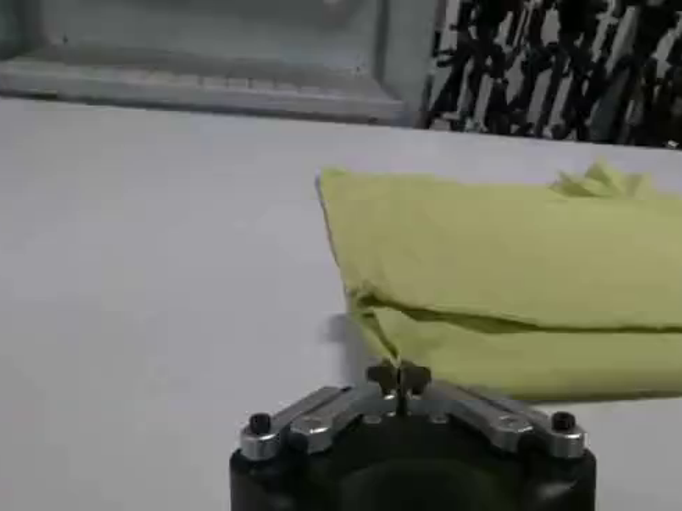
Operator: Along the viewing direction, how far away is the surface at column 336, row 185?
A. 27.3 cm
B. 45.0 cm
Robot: B
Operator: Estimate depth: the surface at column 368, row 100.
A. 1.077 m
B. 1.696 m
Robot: A
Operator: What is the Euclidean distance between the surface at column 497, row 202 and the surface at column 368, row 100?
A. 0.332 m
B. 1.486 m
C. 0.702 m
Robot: C
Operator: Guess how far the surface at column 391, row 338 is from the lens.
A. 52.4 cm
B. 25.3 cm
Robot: B
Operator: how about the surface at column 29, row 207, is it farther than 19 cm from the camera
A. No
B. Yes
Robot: B
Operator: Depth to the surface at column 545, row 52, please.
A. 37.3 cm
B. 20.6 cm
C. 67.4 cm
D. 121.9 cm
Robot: D
